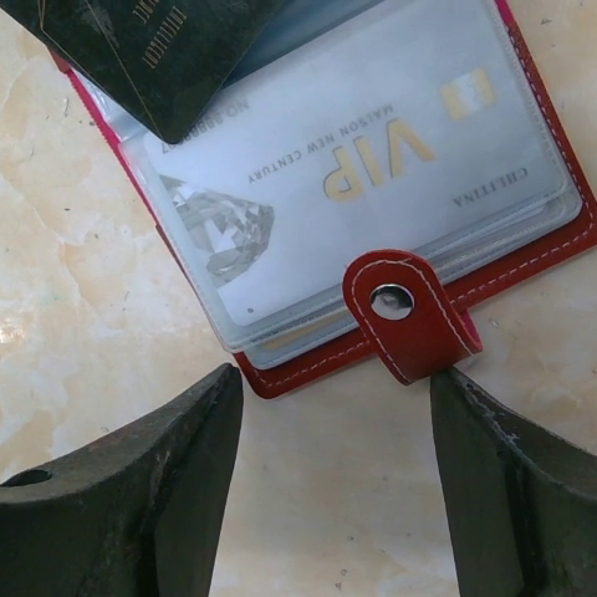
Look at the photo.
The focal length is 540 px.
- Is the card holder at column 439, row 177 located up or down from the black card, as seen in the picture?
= down
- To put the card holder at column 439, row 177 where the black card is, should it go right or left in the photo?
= left
